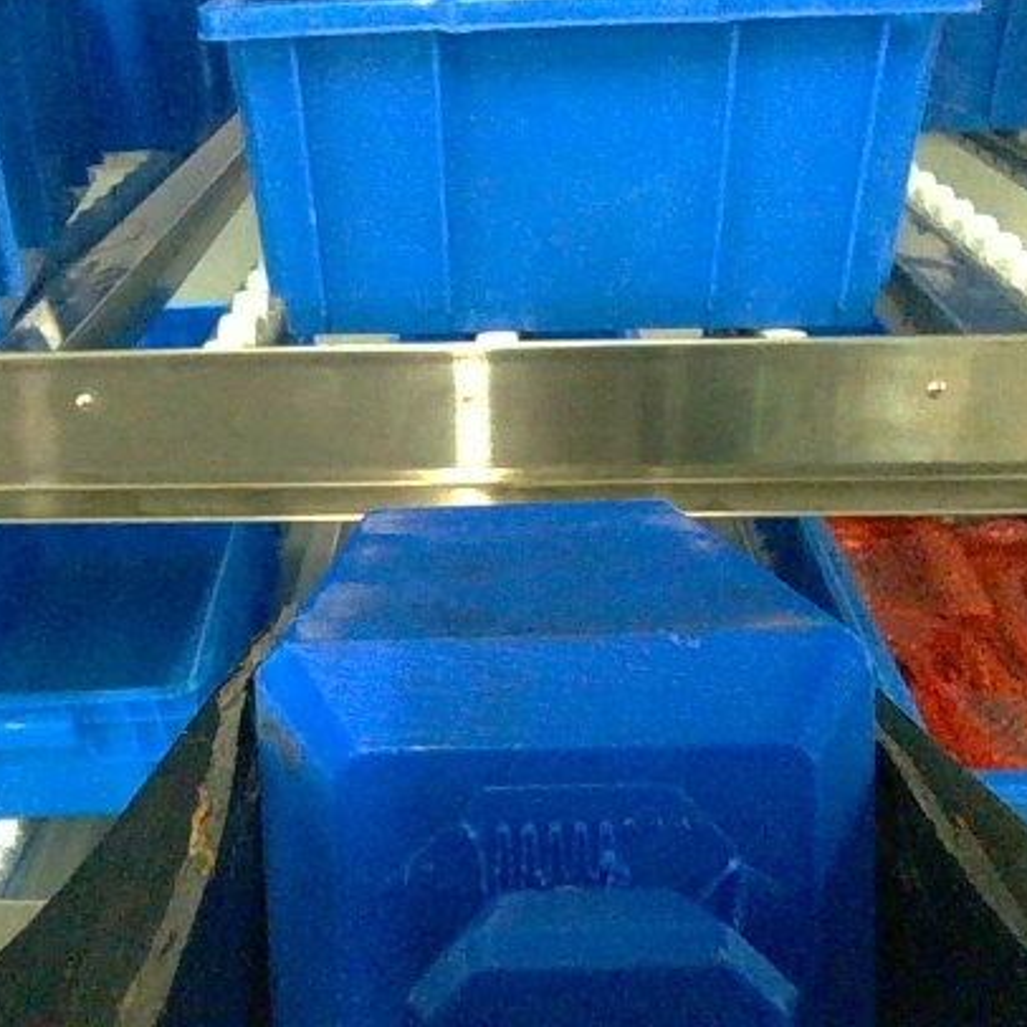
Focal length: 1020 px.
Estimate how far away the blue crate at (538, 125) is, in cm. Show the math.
Actual size ≈ 31.3 cm
Opposite edges: (249, 132), (916, 116)
Size in pixels = √((916 - 249)² + (132 - 116)²) = 667 px
Depth = focal length × actual size / size in pixels = 1020 × 31.3 / 667 = 47.9 cm
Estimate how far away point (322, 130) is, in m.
0.479
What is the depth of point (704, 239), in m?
0.506
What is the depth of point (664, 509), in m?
0.115
